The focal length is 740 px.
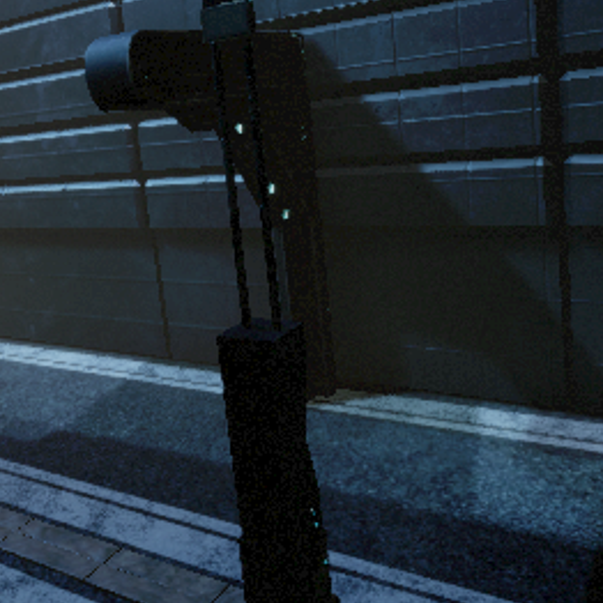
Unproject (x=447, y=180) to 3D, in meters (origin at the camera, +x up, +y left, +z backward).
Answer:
(1.51, -1.69, -9.24)

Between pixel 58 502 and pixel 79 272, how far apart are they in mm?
5517

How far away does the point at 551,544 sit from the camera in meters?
7.24

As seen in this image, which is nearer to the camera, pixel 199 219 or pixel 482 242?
pixel 482 242

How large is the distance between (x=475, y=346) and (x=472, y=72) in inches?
134

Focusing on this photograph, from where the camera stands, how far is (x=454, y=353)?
10117 millimetres

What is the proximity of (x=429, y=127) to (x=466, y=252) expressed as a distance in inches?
64.0

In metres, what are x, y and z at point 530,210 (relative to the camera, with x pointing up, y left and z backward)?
(1.10, -2.52, -8.95)

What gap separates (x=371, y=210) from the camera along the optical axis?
32.1ft

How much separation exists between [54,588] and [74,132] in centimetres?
748

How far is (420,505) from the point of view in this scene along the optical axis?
7.91 metres

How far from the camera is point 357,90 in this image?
9.59 metres

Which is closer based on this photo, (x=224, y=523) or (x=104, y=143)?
(x=224, y=523)

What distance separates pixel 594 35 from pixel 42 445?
26.7 ft

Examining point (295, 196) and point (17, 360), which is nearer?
point (295, 196)

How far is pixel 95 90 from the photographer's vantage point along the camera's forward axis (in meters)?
6.73

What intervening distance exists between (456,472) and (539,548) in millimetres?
1417

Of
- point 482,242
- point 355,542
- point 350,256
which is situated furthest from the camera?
point 350,256

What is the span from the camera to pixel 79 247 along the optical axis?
496 inches

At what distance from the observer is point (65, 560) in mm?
7131

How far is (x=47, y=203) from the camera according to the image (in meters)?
12.4

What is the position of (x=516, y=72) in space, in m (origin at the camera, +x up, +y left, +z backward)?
(2.66, -2.38, -8.75)

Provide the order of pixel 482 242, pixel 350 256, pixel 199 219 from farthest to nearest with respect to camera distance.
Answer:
pixel 199 219
pixel 350 256
pixel 482 242
